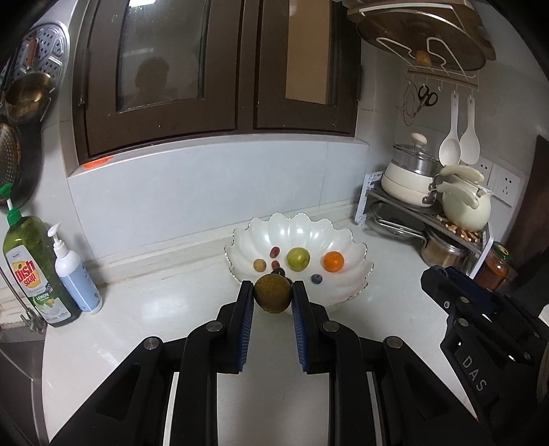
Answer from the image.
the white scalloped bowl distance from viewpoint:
17.9 inches
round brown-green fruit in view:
Yes
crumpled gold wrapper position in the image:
Not in view
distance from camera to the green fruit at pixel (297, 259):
16.1 inches
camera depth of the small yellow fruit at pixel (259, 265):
16.3 inches
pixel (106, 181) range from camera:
11.2 inches
